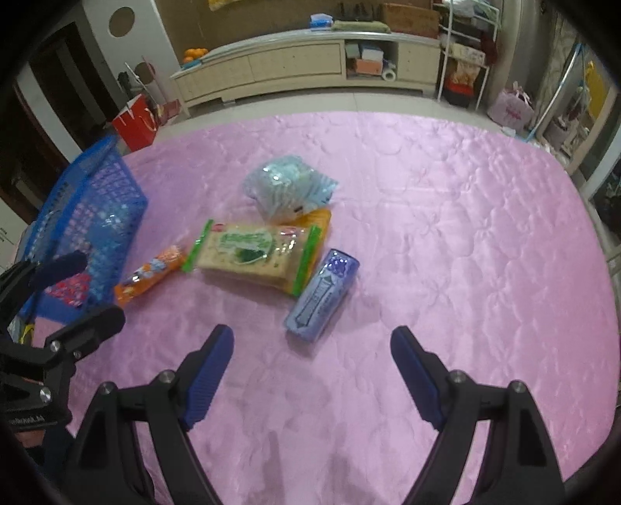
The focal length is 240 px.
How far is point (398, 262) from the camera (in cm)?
20.8
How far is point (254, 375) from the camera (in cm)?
17.9
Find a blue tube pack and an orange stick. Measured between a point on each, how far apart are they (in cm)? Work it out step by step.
Blue tube pack: at (322, 297), depth ~ 18.3 cm
Orange stick: at (151, 274), depth ~ 21.0 cm
Offset in the image plane ~ 17.8 cm
Depth offset = 21.0 - 18.3 = 2.7 cm
Total distance = sqrt(offset in the image plane**2 + depth offset**2) = sqrt(17.8**2 + 2.7**2) = 18.0 cm
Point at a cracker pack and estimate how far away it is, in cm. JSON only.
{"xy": [252, 253], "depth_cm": 20.4}
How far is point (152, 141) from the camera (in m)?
1.256
